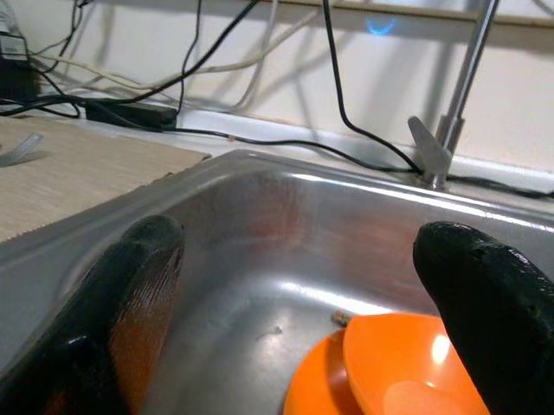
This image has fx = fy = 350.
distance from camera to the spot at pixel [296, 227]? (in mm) 450 mm
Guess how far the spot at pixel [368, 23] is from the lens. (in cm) 46.1 cm
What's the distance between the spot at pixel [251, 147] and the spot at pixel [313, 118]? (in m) 0.105 m
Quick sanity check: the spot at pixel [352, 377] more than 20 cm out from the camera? yep
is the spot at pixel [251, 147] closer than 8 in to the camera nope
